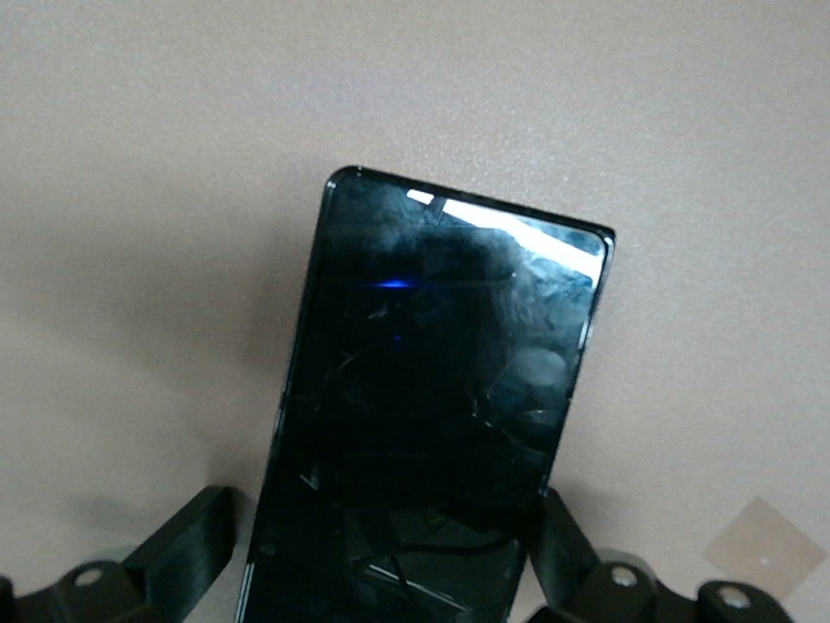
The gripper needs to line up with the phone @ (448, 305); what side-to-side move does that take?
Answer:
Right by 0.7 inches.
